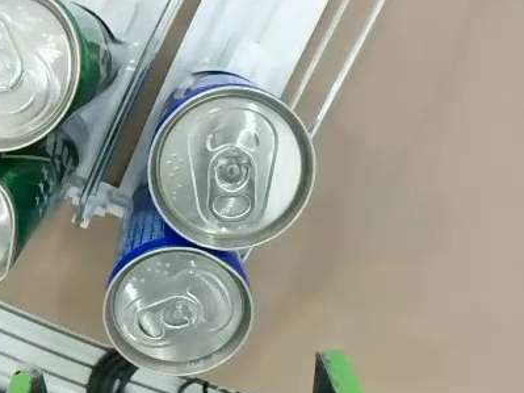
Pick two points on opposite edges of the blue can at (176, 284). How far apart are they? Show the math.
True size ≈ 4.8 cm
Edges: (114, 268), (251, 305)
Size in pixels = sqrt((251 - 114)^2 + (305 - 268)^2) = 142 px
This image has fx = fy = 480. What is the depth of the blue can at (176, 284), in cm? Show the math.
Distance from the camera = focal length * true size / size in pixels = 480 * 4.8 / 142 = 16.2 cm
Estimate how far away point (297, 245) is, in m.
0.312
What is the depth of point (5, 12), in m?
0.118
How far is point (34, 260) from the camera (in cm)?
30.0
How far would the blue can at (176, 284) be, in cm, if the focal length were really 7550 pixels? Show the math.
Distance from the camera = focal length * true size / size in pixels = 7550 * 4.8 / 142 = 255.2 cm
